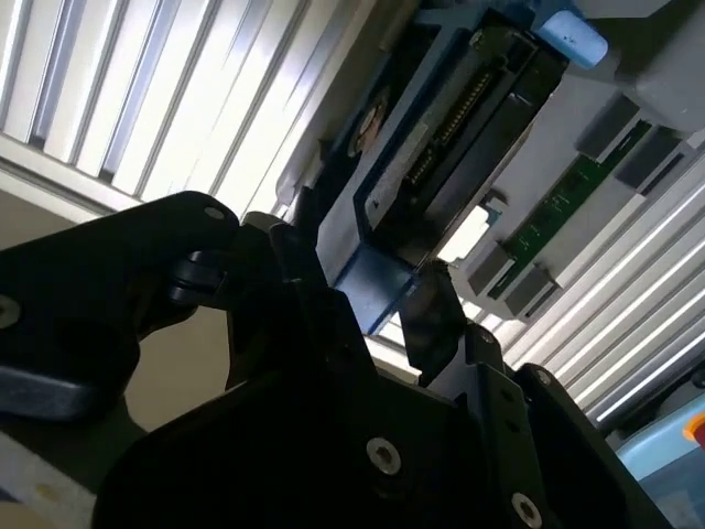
Q: Does this frame include the disk? Return JSON.
A: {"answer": true}
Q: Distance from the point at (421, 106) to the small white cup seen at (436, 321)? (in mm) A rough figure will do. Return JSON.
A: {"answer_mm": null}
